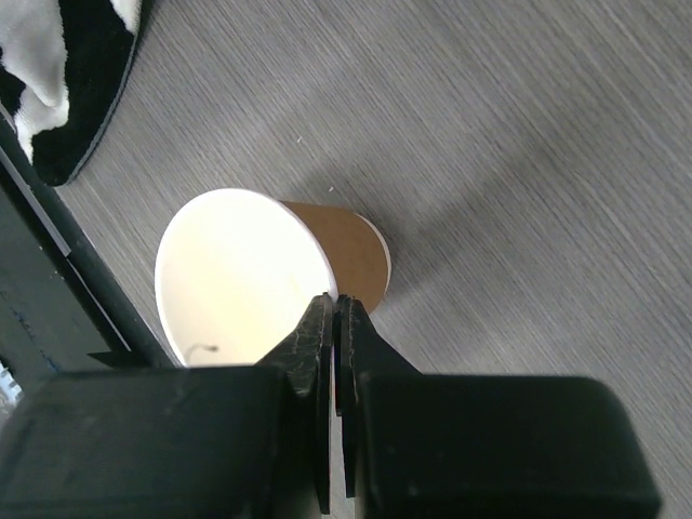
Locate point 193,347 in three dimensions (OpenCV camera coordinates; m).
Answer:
(-0.066, 0.038, 0.181)

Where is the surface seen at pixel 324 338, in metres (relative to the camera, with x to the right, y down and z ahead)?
(-0.006, 0.019, 0.103)

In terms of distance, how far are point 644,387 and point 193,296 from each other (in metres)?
0.228

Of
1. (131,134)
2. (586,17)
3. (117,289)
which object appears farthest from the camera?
(117,289)

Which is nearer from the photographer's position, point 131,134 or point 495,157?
point 495,157

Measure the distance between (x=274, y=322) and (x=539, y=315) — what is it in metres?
0.140

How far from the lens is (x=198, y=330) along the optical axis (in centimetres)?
18.3

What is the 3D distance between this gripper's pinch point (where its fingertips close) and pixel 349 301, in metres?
0.011

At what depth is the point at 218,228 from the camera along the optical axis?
177mm

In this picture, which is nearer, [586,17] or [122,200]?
[586,17]

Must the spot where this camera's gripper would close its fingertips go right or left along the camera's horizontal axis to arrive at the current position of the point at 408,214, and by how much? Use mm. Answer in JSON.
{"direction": "right", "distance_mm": 37}

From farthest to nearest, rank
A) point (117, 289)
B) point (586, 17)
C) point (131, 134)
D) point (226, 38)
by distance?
point (117, 289) → point (131, 134) → point (226, 38) → point (586, 17)

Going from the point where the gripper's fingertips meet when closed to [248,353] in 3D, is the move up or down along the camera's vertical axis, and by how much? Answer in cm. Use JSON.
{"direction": "down", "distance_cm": 2.3}

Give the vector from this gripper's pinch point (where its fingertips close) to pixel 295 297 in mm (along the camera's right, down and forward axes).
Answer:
(-21, 0, 43)

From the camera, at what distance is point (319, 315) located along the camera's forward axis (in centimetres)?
12.4

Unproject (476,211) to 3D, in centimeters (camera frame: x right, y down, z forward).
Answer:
(6.9, -2.6, 22.6)

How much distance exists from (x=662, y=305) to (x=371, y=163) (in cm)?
16.5

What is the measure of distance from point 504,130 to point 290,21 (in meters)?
0.134

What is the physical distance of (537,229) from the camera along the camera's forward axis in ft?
0.717

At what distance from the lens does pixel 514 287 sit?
0.227 metres

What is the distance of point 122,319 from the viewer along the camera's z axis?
322 mm

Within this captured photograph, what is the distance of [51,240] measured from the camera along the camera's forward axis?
33.1 cm

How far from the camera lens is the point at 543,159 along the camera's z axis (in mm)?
213

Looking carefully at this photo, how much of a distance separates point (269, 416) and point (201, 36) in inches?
10.96

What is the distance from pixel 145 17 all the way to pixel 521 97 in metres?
0.233

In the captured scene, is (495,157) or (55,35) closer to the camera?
(495,157)

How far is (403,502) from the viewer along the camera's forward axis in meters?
0.029
